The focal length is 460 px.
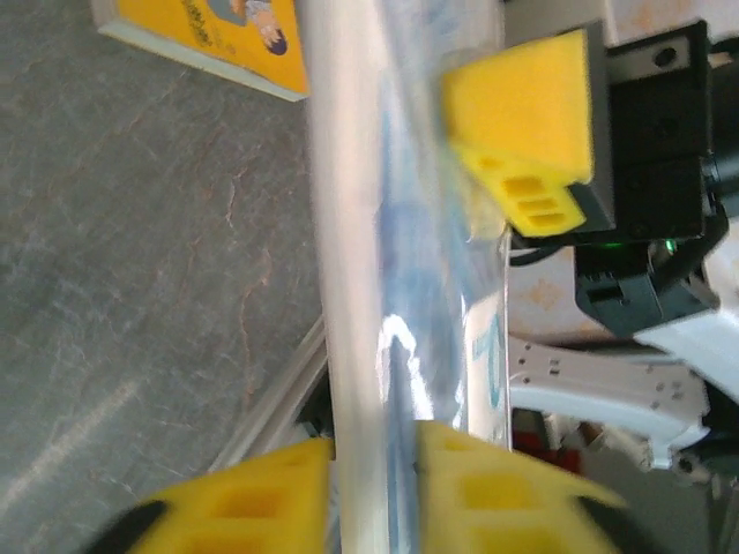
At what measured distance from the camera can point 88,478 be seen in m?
0.26

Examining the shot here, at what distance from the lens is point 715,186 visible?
0.20m

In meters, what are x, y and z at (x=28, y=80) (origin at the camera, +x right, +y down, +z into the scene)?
(-0.192, -0.113, 0.258)

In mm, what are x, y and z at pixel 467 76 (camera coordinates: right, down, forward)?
(24, -46, 104)

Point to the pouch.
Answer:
[387, 289]

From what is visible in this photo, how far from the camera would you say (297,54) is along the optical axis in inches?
18.02

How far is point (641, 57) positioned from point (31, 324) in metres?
0.30

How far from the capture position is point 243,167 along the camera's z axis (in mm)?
400

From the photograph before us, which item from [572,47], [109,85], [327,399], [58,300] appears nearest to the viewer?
[572,47]

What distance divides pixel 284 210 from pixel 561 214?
0.35 m

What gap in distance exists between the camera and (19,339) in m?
0.24

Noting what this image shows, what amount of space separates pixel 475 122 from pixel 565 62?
0.075 feet

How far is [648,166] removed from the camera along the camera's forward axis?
0.14m

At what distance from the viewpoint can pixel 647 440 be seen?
42.5cm

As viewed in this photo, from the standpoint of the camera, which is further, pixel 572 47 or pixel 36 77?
pixel 36 77

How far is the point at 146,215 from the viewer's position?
0.31 meters

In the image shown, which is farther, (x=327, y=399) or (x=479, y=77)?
(x=327, y=399)

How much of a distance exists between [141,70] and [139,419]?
242mm
